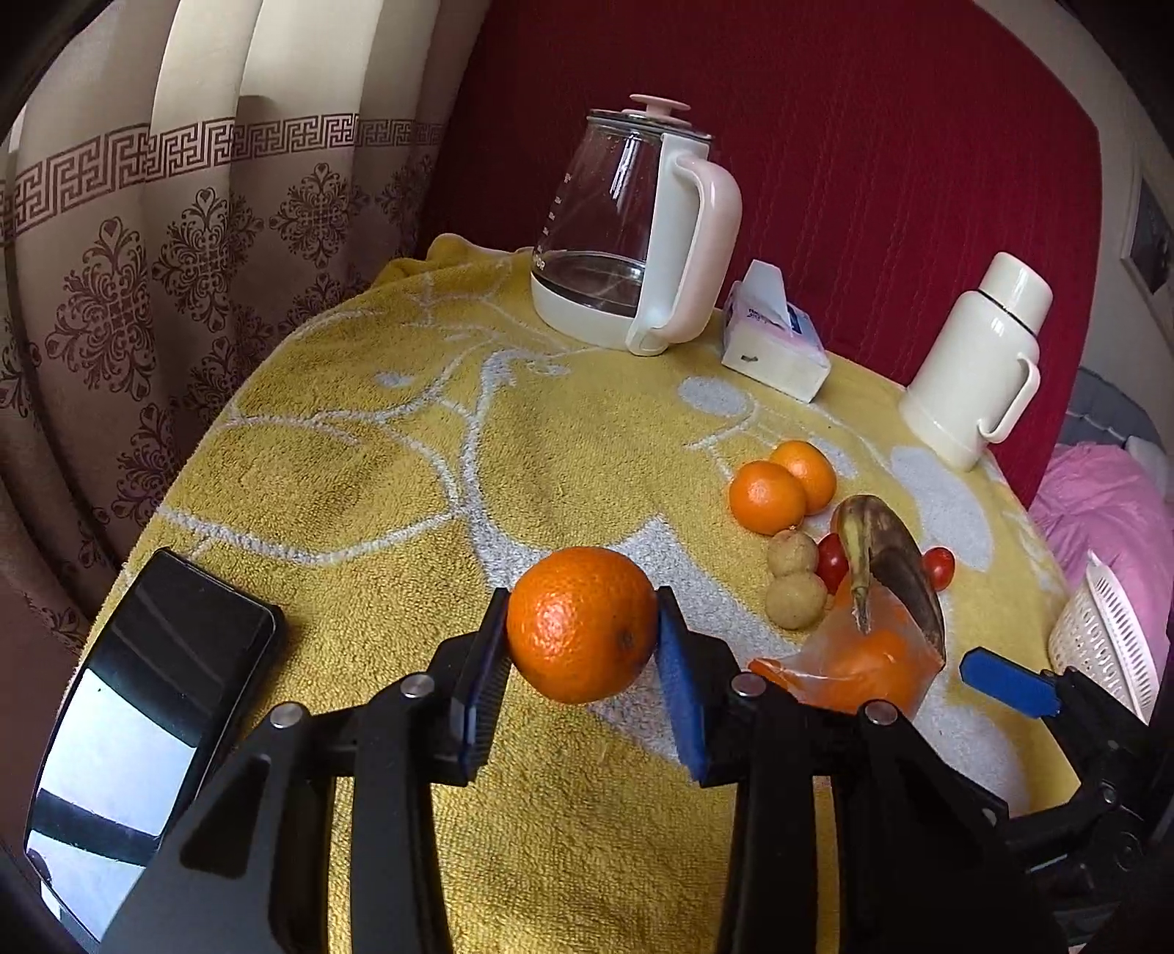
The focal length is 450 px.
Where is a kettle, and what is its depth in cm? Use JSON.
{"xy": [633, 249], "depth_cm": 30.3}
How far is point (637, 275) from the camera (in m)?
0.309
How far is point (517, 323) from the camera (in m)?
0.348
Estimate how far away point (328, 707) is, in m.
0.116
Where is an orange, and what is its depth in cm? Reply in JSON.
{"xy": [580, 614], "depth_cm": 9.6}
